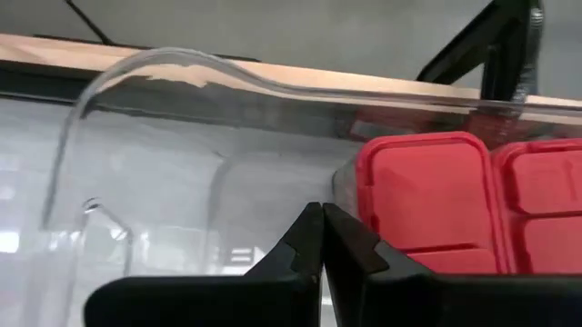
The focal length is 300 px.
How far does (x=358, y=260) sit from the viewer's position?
0.210ft

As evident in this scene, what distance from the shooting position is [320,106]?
0.583 feet

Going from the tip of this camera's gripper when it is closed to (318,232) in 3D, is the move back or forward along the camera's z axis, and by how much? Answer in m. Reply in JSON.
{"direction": "back", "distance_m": 0.031}

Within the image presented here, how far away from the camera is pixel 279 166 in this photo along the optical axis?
18.7 cm

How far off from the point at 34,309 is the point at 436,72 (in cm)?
32.9

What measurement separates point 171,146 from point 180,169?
0.016 meters

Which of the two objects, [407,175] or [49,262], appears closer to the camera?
[407,175]

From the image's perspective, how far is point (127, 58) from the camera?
7.25 inches

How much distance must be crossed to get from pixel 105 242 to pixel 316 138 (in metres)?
0.147

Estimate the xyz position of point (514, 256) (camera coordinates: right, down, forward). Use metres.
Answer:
(0.076, 0.032, 0.101)

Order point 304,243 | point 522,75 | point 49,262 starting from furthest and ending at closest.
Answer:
point 49,262 → point 522,75 → point 304,243

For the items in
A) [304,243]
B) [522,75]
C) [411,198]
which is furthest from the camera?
[522,75]

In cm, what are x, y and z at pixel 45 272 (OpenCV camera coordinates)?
(-15.4, 6.6, 18.0)

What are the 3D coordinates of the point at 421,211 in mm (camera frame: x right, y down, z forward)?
(44, 16, 102)

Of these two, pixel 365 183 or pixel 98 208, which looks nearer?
pixel 365 183

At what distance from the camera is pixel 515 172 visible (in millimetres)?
102

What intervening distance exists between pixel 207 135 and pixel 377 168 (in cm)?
12.1

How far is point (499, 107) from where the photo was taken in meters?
0.163

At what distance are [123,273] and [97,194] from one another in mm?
52

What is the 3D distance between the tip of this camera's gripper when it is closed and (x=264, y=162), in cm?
8.6

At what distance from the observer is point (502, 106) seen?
0.534ft

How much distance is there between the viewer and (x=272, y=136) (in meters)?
0.188

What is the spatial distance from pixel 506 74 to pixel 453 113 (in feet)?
0.116

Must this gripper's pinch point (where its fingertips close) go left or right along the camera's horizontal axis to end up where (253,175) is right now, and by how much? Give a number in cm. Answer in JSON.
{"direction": "left", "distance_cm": 3.7}

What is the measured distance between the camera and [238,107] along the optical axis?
182 mm

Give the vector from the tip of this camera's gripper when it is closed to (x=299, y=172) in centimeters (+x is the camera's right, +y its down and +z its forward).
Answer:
(-0.7, -1.4, 7.7)

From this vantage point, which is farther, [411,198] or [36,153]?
[36,153]
